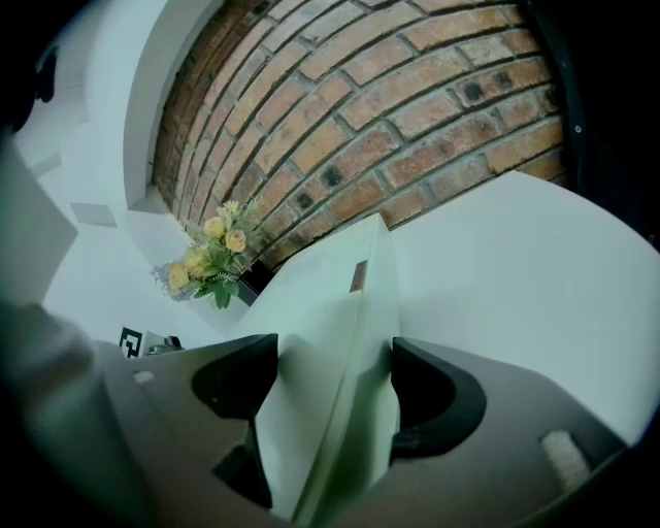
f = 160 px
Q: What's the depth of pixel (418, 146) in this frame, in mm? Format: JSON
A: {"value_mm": 197}
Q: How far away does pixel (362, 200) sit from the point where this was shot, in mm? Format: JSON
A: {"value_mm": 277}
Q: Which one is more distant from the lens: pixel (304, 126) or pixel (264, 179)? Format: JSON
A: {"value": "pixel (264, 179)"}
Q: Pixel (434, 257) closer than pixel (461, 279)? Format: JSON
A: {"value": false}
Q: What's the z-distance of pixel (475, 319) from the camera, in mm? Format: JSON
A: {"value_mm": 112}
